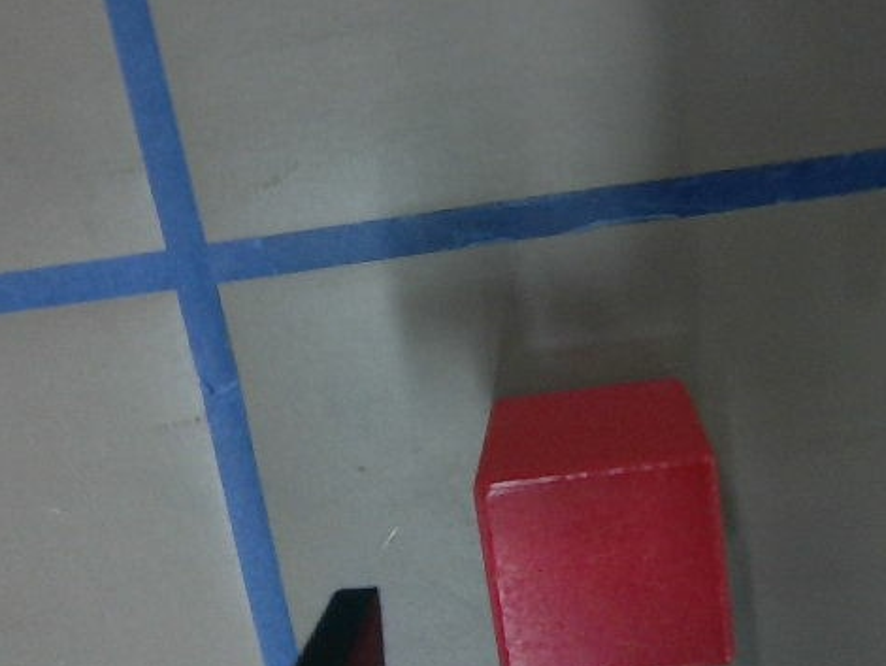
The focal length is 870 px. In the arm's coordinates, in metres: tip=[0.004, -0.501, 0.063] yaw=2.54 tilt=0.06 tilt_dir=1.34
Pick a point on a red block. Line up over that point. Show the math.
Red block: at (607, 540)
Where the gripper would land: (633, 554)
Gap right in the picture ≈ -0.006 m
Gap up in the picture ≈ 0.003 m
Picture right, in the arm's axes = (cos(yaw), sin(yaw)) = (cos(2.54), sin(2.54)) = (-0.824, 0.566)
Picture up, in the arm's axes = (-sin(yaw), cos(yaw)) = (-0.566, -0.824)
Move = gap right × picture right + gap up × picture up = -0.006 × (-0.824, 0.566) + 0.003 × (-0.566, -0.824) = (0.003, -0.006) m
Goal = tip + move = (0.004, -0.501) + (0.003, -0.006) = (0.007, -0.507) m
Distance to move = √(0.003² + (-0.006)²) = 0.007 m
Already lined up (within 0.02 m)? 0.007 < 0.02, so yes
